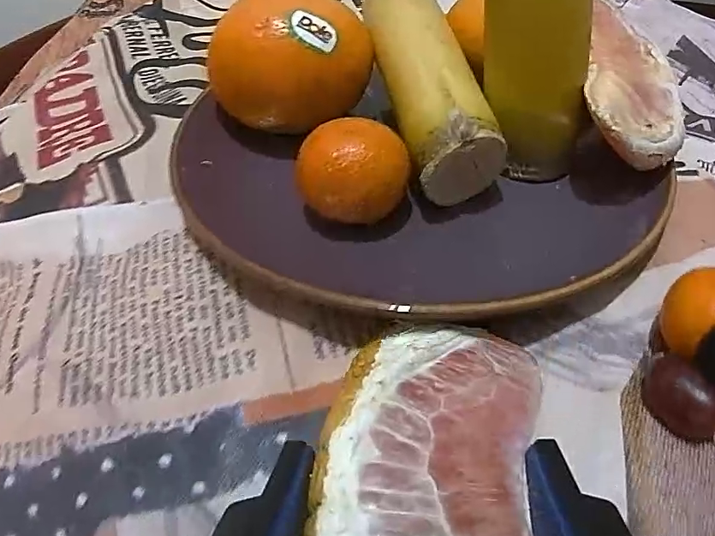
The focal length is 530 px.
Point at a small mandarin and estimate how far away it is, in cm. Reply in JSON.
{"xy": [352, 169], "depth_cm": 15.3}
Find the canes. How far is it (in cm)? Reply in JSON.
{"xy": [426, 76], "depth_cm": 16.8}
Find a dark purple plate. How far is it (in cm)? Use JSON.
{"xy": [422, 257], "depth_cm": 16.4}
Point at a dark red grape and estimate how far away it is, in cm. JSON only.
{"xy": [683, 398], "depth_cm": 12.7}
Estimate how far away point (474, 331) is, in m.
0.14
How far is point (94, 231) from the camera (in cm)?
16.6
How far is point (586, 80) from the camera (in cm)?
16.9
